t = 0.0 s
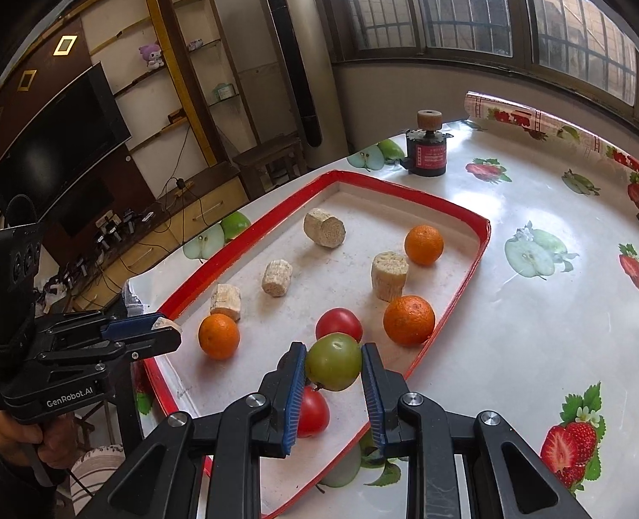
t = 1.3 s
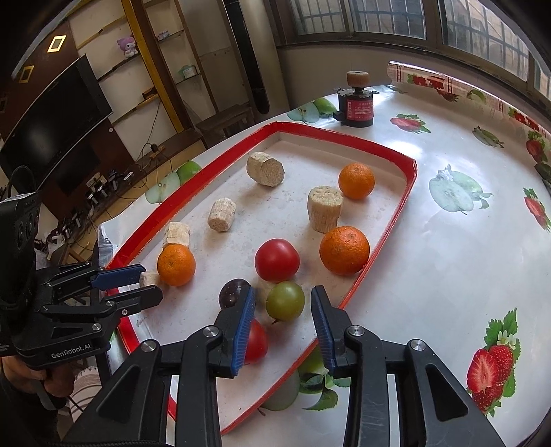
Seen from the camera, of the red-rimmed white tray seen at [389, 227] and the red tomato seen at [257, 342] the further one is the red-rimmed white tray.
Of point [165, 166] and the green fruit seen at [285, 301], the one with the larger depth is point [165, 166].
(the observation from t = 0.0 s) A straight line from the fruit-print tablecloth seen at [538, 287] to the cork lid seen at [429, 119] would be 24 cm long.
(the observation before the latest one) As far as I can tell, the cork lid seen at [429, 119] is 28 cm from the camera.
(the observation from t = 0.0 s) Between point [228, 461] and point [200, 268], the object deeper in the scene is point [200, 268].
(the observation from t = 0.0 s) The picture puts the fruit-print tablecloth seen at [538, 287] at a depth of 18 cm.
